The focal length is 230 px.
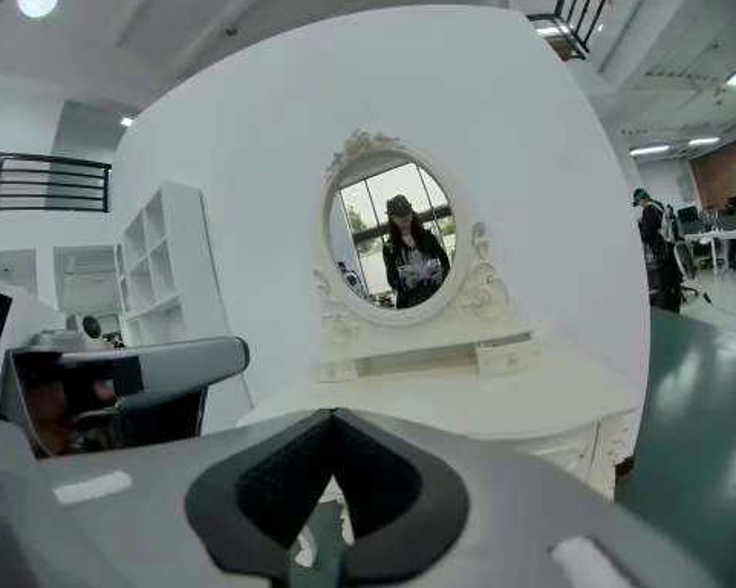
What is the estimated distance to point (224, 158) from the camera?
104.9 cm

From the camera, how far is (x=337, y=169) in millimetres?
798

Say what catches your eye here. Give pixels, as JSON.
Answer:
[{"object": "oval mirror", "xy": [398, 244]}, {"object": "tall white shelf", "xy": [167, 288]}]

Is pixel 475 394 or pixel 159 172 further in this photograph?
pixel 159 172

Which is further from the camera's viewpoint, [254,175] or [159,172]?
[159,172]

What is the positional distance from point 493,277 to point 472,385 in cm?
34.4

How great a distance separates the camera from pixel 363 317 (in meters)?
0.853

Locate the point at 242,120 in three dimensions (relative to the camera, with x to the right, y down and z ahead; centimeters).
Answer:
(-65.6, -96.7, 97.6)

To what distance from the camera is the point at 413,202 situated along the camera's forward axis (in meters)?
0.786

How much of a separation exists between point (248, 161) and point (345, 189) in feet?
1.973

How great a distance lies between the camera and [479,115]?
658 millimetres

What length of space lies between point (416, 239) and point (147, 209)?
1556 mm

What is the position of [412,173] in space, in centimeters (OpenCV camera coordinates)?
(16.4, -42.1, 76.9)

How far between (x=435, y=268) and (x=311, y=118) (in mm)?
822

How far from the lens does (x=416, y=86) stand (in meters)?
0.693

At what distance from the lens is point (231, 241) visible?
108.7cm

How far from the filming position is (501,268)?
0.708m

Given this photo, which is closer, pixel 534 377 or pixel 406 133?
pixel 534 377
